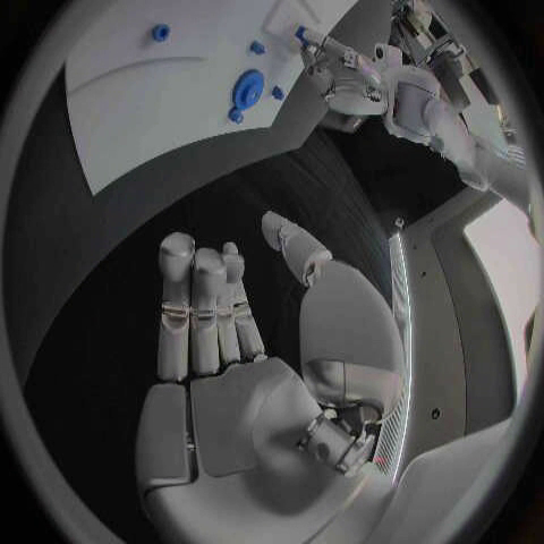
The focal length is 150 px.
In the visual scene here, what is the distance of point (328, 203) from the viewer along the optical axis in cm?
130.3

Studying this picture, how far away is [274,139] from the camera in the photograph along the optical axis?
415 mm

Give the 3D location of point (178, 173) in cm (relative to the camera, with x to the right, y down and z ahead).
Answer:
(-15.6, -13.7, 22.1)

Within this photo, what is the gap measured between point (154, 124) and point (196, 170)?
5.65 inches

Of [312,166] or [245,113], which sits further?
[312,166]

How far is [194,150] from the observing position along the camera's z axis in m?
0.211

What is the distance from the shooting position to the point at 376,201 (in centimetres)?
251.0

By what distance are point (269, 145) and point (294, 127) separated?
0.398ft

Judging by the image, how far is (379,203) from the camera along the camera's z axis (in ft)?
8.214

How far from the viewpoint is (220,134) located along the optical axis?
223 millimetres

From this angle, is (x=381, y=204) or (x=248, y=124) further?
(x=381, y=204)

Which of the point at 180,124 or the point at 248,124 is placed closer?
the point at 180,124

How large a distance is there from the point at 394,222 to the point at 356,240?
6.920ft

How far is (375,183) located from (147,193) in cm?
345.1

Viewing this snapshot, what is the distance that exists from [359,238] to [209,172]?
171.3 centimetres

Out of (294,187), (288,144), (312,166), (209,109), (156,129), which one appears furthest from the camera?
(312,166)

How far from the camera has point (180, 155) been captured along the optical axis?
196mm

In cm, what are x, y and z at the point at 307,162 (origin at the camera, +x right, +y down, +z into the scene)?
(40.1, -86.2, 133.7)

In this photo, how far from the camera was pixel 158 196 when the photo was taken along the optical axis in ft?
0.704

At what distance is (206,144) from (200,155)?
2.1 cm

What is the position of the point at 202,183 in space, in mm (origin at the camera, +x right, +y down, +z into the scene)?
(-144, -157, 300)

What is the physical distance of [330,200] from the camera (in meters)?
1.352

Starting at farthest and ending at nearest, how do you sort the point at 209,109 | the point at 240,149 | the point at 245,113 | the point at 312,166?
the point at 312,166
the point at 240,149
the point at 245,113
the point at 209,109
